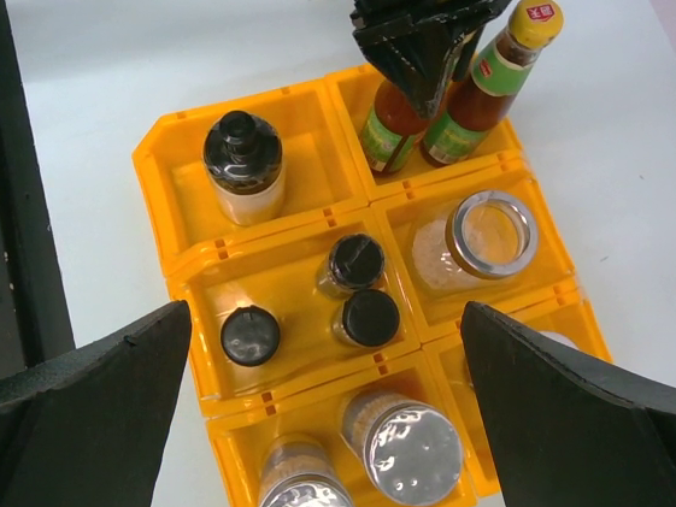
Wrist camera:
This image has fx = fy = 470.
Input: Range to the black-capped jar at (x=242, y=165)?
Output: 33.6 cm
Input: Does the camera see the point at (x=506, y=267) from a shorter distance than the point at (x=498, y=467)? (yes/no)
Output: no
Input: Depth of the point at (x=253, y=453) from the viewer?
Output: 37.4 cm
